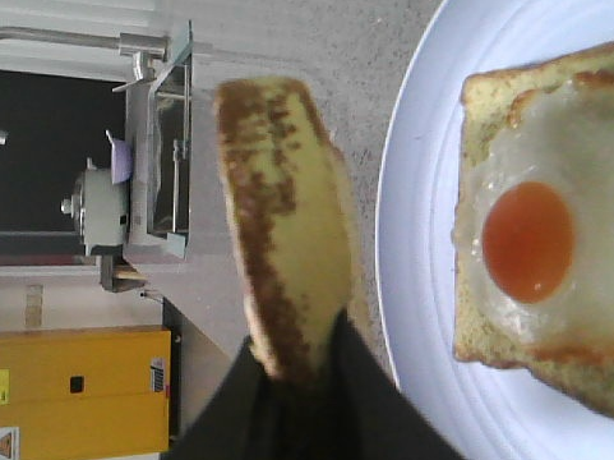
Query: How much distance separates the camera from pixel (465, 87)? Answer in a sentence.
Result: The depth of pixel (465, 87) is 24.7 centimetres.
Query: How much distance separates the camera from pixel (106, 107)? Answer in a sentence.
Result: The depth of pixel (106, 107) is 199.1 centimetres.
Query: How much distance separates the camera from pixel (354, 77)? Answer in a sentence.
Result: The depth of pixel (354, 77) is 40.3 centimetres.
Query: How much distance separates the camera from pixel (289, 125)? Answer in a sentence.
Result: The depth of pixel (289, 125) is 9.8 centimetres.
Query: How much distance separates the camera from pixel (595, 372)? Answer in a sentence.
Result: The depth of pixel (595, 372) is 18.7 centimetres.
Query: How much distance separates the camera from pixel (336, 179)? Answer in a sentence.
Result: The depth of pixel (336, 179) is 10.0 centimetres.
